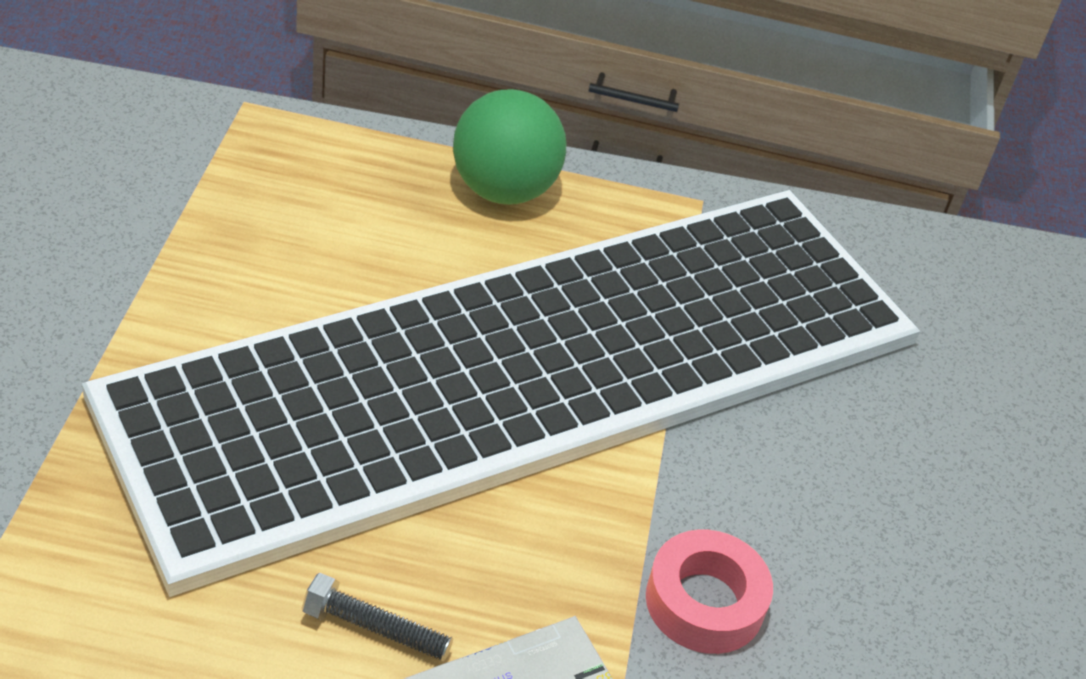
> How far does the camera sit from pixel 548,345? Round it. Reply in plain English.
The camera sees pixel 548,345 at a depth of 31 inches.
> Which is closer to the camera if you compare the bolt seen at 372,618 and the ball seen at 509,147? Reply in plain English.
Between the ball seen at 509,147 and the bolt seen at 372,618, the nearer to the camera turns out to be the bolt.
> How far back from the lens is pixel 695,563? Round it. Reply in plain English.
From the lens, pixel 695,563 is about 28 inches away.
> Please tell me the depth of pixel 502,96 as seen from the camera. Round it. Reply in plain English.
The camera sees pixel 502,96 at a depth of 34 inches.
> Please estimate how far the keyboard seen at 478,383 lies from the bolt seen at 372,618. Round it. Reply in plain English.
The actual distance between the keyboard seen at 478,383 and the bolt seen at 372,618 is close to 6 inches.
